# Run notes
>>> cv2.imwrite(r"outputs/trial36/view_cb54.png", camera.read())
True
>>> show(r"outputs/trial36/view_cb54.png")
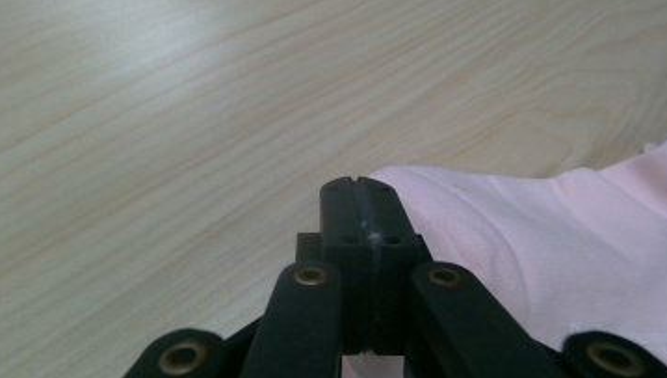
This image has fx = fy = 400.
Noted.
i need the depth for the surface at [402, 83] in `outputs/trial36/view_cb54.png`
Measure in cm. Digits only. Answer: 18.2
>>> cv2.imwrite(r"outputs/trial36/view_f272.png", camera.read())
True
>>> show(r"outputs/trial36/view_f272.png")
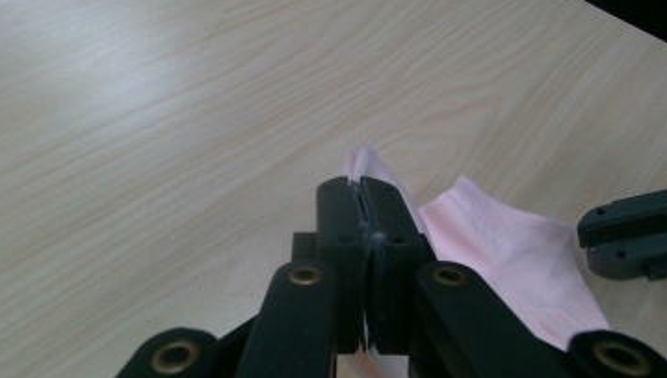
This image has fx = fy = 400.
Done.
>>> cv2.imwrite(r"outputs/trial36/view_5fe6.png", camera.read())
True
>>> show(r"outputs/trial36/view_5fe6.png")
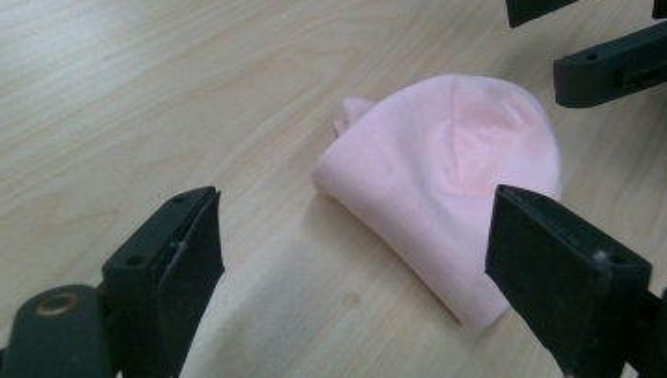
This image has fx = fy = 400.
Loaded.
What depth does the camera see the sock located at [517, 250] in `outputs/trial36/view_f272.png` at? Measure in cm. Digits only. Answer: 19.7
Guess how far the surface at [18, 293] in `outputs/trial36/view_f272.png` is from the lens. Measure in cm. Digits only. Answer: 16.2
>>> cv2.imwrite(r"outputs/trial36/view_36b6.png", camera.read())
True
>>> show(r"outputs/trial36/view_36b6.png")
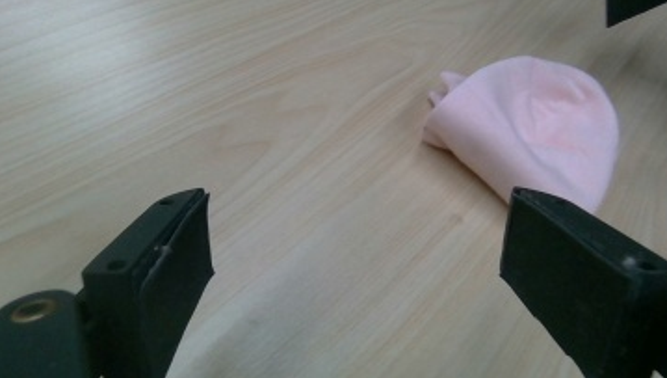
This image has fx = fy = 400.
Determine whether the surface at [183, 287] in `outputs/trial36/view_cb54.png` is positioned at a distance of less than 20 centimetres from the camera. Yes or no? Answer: Yes
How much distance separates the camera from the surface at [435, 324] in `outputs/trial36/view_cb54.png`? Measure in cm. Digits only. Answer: 6.3
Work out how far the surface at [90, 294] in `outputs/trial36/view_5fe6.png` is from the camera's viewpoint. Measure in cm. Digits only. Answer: 6.3
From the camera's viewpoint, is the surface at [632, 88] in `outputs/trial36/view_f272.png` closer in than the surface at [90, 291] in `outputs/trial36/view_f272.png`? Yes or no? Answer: No
